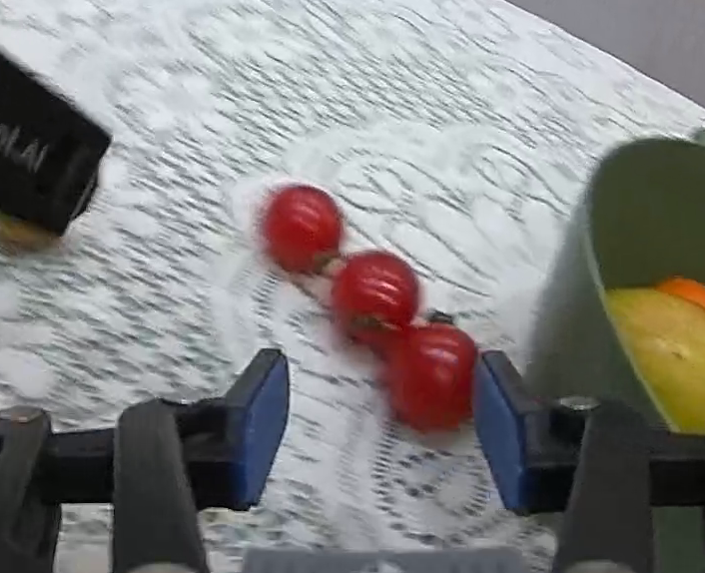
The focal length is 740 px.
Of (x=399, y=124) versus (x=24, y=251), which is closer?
(x=24, y=251)

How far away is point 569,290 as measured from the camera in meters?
0.185

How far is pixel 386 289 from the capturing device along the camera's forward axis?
23.3cm

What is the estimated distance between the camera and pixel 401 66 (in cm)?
38.9

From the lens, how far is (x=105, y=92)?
11.30 inches

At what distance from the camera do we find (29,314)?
0.207 meters

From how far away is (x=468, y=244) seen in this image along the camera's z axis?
0.303m

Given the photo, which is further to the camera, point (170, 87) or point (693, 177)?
point (170, 87)

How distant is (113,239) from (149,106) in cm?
7.8

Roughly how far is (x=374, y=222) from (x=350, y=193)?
17mm

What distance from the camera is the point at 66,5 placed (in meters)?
0.317

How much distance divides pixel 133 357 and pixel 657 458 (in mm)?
161

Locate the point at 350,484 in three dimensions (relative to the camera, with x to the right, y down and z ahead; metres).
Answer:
(-0.001, 0.057, 0.210)

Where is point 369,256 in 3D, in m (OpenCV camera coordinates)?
(0.006, -0.010, 0.242)

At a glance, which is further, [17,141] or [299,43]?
[299,43]

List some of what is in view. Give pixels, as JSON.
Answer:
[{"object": "green bowl", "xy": [605, 258]}]

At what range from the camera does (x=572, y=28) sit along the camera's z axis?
161.9 centimetres
